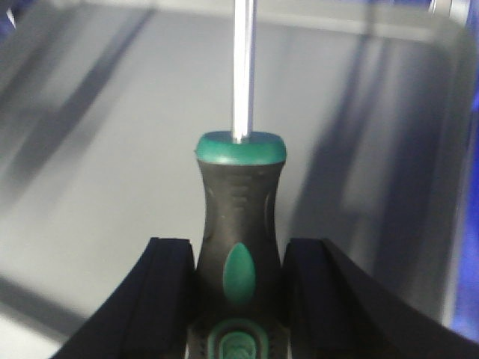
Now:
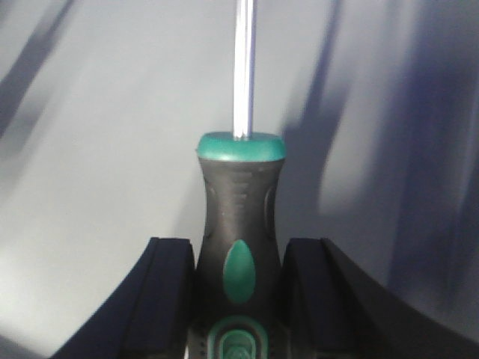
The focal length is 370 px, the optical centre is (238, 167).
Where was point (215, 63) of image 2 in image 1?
hidden
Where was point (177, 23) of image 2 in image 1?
[206, 63]
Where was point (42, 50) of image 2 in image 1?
[92, 79]
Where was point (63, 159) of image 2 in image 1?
[109, 169]
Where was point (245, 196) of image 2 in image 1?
moved
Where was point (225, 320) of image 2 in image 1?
moved
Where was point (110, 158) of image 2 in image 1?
[148, 169]
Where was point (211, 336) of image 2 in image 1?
moved
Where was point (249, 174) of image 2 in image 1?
moved
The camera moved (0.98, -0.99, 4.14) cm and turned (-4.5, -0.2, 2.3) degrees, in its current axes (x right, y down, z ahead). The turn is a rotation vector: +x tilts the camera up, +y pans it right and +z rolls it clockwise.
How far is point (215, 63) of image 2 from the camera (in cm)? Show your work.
Same point in image 1: hidden, so can't triangulate
Estimated depth ≈ 19.5 cm
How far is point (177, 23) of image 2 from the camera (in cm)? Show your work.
Same point in image 1: (206, 63)
Lens distortion: small
With the camera's turn undone = (206, 63) rotated by (4.5, 0.2, -2.3) degrees = (202, 32)
Parallax in x = 202 − 177 = 25 px
Pixels from centre = 202 − 238 = -36 px
Depth = (focal length × move right − pixels from centre × move ahead) / parallax = (370 × 0.98 − (-36) × 4.14) / 25 = (362.6 − (-149.04)) / 25 = 511.64 / 25 = 20.5 cm
